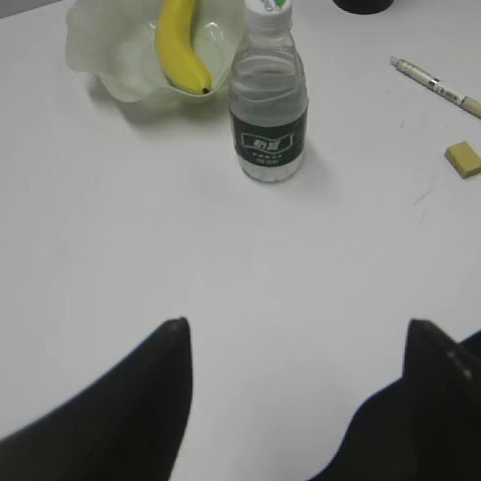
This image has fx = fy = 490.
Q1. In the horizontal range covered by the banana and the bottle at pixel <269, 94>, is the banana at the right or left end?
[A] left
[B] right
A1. A

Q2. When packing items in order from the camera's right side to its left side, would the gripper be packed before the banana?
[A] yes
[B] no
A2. A

